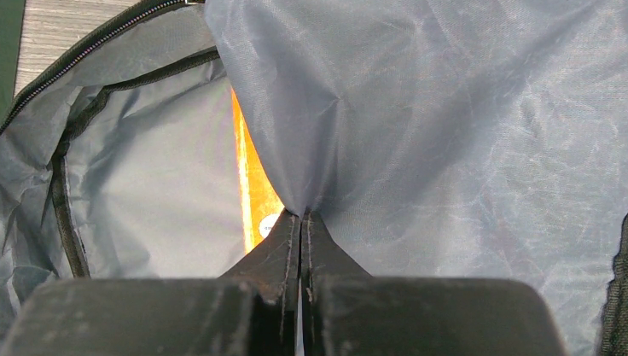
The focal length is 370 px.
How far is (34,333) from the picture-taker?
3.1 cm

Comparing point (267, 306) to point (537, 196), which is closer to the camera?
point (267, 306)

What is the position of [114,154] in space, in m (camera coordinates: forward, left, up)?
(0.292, 0.160, 0.018)

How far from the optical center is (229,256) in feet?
0.964

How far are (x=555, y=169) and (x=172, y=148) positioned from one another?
0.888ft

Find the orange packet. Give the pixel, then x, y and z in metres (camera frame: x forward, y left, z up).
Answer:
(249, 183), at (0.263, 0.046, -0.004)

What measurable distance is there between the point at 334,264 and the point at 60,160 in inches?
11.18

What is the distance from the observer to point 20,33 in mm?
310

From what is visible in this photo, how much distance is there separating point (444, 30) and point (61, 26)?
31.1 cm

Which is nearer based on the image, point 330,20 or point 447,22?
point 330,20

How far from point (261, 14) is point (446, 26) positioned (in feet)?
0.331

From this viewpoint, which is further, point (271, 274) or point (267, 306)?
point (271, 274)

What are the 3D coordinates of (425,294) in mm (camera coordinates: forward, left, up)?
(34, -10, -11)

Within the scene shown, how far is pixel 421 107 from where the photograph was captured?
0.604 ft

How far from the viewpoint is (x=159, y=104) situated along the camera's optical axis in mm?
288

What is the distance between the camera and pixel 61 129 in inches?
10.17

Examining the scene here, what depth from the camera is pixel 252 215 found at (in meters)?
0.264

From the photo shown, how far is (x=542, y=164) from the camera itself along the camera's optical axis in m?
0.231
